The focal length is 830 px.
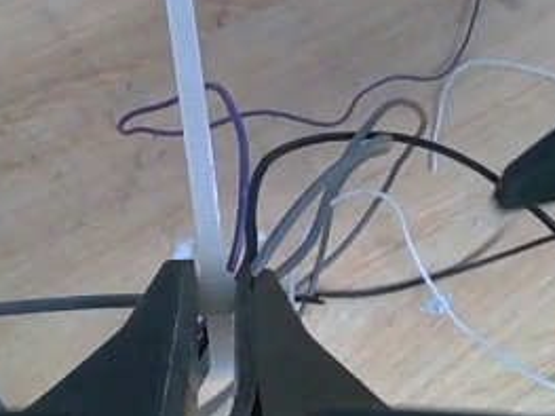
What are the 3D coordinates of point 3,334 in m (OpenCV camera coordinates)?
(-0.107, 0.049, 0.316)

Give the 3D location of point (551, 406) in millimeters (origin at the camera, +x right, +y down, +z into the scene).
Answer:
(122, 88, 378)

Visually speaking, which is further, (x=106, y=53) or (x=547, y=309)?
(x=547, y=309)

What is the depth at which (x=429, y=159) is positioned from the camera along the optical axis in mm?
396

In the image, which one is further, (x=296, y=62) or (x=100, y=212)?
(x=296, y=62)

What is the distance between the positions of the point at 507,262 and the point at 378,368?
84mm

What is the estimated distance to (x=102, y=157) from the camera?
34.9 cm

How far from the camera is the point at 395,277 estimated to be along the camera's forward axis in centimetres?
37.4

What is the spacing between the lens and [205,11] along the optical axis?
0.39 metres

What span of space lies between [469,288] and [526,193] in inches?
7.92

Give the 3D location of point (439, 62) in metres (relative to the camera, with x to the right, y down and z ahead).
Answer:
(0.080, -0.072, 0.414)

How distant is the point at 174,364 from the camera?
0.321ft

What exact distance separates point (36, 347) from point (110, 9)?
155mm

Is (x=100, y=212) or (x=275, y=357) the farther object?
(x=100, y=212)

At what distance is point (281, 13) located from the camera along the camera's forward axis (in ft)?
1.30

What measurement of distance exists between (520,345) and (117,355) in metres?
0.32

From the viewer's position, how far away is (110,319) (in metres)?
0.33

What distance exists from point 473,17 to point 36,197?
23.8 cm

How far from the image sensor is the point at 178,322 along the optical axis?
11.3cm

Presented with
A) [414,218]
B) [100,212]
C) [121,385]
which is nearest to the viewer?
[121,385]

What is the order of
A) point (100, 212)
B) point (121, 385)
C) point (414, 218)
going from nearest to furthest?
1. point (121, 385)
2. point (100, 212)
3. point (414, 218)

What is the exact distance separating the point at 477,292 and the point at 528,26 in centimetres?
14.8

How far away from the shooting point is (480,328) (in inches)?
14.91
